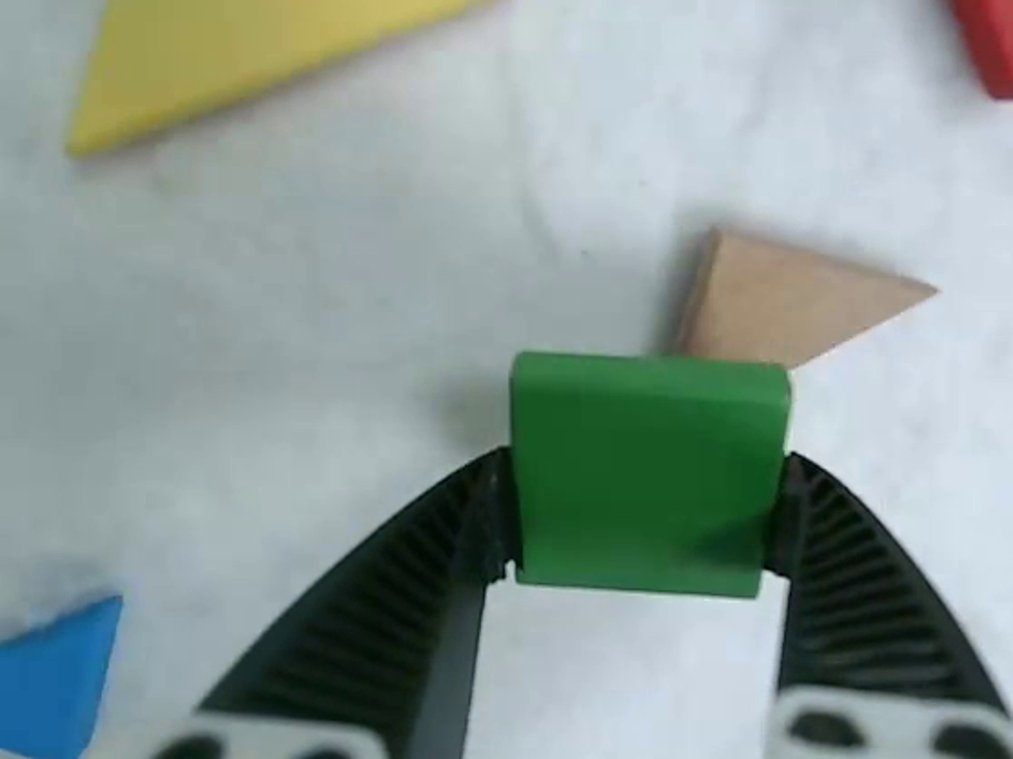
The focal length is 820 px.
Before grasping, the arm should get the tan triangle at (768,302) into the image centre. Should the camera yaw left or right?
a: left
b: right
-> b
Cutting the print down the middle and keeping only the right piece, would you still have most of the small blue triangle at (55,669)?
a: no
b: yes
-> a
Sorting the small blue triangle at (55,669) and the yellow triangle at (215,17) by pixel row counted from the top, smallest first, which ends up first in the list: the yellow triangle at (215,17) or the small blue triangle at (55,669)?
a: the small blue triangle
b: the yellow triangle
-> b
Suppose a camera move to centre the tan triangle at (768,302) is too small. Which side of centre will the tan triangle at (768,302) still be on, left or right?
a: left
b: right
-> b
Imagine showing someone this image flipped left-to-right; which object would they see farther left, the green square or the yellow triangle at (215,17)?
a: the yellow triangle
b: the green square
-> b
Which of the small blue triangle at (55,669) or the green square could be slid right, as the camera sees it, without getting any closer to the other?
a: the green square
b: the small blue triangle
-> a
